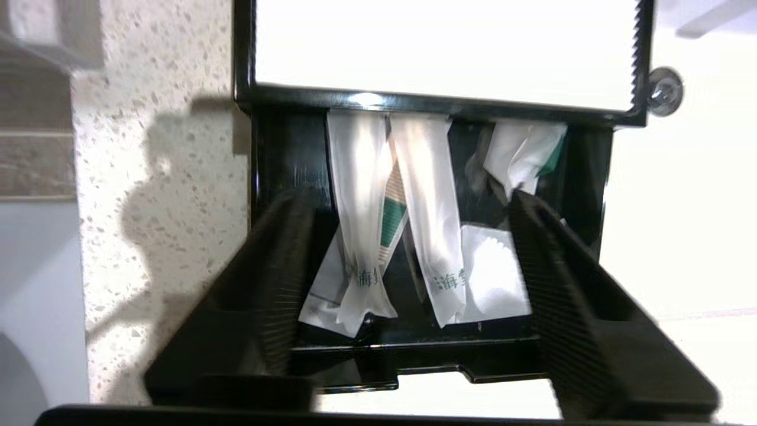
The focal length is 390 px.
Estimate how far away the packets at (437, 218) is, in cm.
23.9
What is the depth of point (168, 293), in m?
0.23
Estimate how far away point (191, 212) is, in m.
0.23
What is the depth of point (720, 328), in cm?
31.2
